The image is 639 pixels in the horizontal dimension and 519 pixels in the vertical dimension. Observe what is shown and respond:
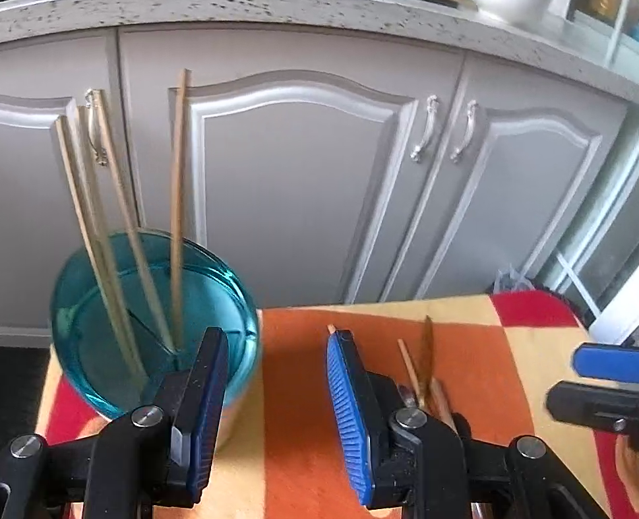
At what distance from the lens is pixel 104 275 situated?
221 mm

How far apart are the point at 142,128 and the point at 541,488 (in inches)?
20.44

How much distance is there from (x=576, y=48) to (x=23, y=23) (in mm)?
819

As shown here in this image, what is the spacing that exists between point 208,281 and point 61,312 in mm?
97

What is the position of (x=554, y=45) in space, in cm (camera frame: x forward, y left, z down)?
(47.2, -36.2, -31.0)

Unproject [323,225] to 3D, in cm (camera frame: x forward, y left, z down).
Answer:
(65.0, -0.7, -5.5)

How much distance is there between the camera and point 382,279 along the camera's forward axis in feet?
2.616

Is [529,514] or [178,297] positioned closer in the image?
[529,514]

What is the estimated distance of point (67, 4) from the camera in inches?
11.80

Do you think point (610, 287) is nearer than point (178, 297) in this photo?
No

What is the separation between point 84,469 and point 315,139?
51.1 cm

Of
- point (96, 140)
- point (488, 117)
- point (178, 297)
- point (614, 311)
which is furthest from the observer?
point (614, 311)

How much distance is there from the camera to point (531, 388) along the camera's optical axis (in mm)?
366

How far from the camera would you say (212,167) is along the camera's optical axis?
526 mm

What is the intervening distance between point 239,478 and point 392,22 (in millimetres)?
480

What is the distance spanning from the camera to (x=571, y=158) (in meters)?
0.667

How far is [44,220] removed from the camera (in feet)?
1.678

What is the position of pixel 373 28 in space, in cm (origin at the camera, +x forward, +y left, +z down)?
(40.9, -6.8, -26.1)

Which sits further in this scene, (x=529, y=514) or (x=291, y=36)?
(x=291, y=36)

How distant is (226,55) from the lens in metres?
0.417

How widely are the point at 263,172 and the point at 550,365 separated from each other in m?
0.443

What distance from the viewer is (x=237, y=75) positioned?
0.439m

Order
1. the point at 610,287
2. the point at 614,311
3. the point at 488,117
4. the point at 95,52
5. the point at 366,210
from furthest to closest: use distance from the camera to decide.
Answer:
the point at 610,287 > the point at 614,311 > the point at 366,210 > the point at 488,117 > the point at 95,52
